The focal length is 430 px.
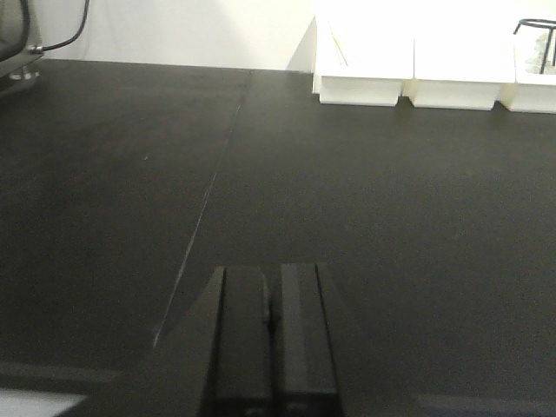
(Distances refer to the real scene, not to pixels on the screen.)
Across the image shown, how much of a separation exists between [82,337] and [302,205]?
242 millimetres

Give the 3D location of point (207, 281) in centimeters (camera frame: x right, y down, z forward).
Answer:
(-5.1, 7.4, 35.2)

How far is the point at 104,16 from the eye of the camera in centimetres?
88.9

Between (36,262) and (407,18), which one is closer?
(36,262)

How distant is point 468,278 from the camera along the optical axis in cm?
36.3

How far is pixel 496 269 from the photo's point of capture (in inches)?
14.74

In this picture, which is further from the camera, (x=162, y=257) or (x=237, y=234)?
(x=237, y=234)

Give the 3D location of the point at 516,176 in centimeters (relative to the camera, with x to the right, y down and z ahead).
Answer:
(29.9, -1.7, 52.4)

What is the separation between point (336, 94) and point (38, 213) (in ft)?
1.614

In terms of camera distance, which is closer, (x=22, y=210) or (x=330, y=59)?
(x=22, y=210)

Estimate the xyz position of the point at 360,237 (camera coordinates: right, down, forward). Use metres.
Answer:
(0.086, 0.045, 0.407)

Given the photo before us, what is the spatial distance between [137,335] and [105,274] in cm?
7.6

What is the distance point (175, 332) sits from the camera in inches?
3.45

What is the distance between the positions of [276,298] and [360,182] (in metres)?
0.415

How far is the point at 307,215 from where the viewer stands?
438 millimetres

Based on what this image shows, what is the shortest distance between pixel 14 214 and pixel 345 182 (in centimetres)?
34.9

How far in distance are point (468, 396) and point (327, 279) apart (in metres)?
0.223

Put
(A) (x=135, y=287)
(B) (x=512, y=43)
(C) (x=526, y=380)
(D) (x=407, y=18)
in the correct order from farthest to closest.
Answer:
1. (D) (x=407, y=18)
2. (B) (x=512, y=43)
3. (A) (x=135, y=287)
4. (C) (x=526, y=380)

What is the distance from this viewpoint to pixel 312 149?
22.60 inches

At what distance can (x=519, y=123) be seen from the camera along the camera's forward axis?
26.54 inches

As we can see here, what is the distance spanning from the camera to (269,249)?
0.388 metres

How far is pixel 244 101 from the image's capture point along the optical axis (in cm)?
73.7

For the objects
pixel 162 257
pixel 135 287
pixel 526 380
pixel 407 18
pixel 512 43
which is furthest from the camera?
pixel 407 18
